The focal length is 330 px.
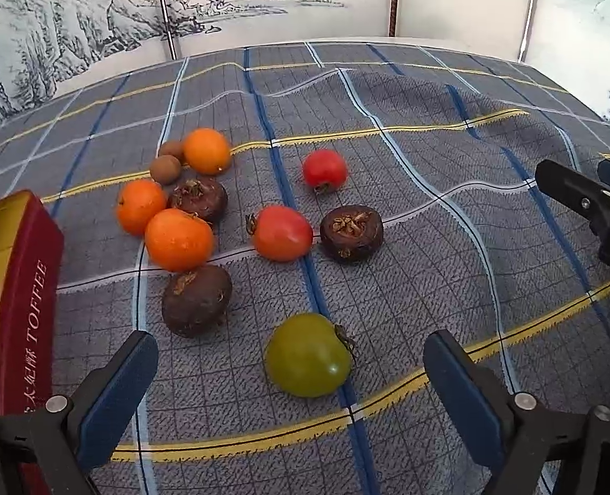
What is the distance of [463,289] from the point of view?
0.510 feet

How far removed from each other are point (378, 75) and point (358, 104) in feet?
0.14

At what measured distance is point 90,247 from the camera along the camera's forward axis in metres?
0.20

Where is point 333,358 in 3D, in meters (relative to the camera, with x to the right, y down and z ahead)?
(0.012, 0.046, 0.130)

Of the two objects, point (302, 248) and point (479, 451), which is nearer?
point (479, 451)

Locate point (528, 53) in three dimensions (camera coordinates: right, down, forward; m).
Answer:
(0.708, -0.598, 0.702)

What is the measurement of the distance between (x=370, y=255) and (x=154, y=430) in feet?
0.52

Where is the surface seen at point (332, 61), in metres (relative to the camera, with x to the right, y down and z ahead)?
(0.043, -0.272, 0.421)

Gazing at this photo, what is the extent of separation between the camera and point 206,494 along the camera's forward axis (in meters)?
0.11

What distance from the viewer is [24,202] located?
16.5 cm

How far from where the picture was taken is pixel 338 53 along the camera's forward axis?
44.9cm

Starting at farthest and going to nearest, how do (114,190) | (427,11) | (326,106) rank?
(427,11)
(326,106)
(114,190)

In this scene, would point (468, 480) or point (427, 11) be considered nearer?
point (468, 480)

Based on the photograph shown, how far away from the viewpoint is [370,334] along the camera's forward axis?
16.3 centimetres

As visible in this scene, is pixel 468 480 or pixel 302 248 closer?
pixel 468 480

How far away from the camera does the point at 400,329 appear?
15.6 cm

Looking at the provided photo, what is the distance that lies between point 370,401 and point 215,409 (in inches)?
2.92

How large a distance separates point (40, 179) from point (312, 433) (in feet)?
1.18

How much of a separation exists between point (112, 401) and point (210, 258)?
0.13m

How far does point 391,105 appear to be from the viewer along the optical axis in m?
0.32

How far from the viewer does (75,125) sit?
33.9 centimetres

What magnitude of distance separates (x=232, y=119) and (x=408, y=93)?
189 millimetres

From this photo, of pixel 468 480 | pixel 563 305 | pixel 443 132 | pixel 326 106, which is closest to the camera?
pixel 468 480
